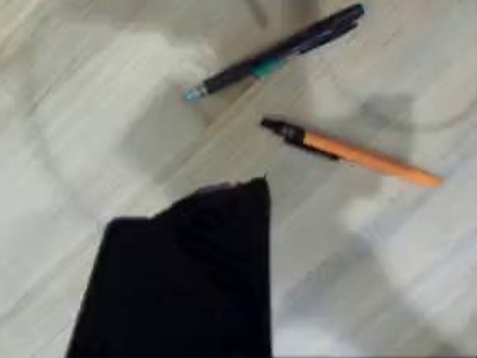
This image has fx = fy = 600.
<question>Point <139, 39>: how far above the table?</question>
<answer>About 0.0 in.</answer>
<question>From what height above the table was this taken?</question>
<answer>About 17.2 in.</answer>
